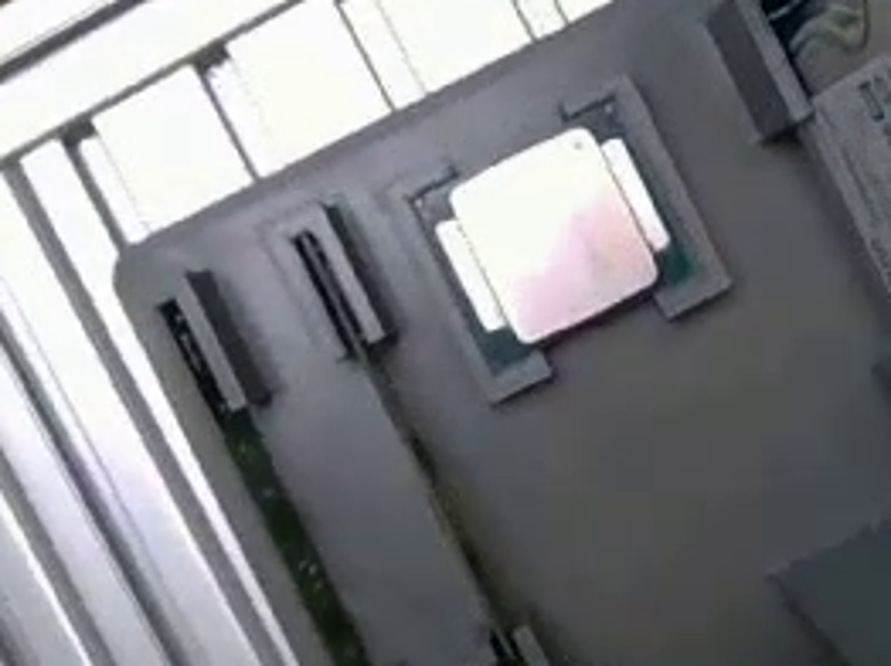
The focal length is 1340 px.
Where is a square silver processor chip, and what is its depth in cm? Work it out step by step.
Location: (552, 236)
Endpoints: (460, 282), (643, 191)
Apparent span = √((643 - 460)² + (282 - 191)²) = 204 px
Actual span ≈ 4.8 cm
Depth = focal length · actual span / apparent span = 1340 · 4.8 / 204 = 31.5 cm
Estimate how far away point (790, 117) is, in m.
0.29
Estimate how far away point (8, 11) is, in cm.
34.1
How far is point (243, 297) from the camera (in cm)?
33.2
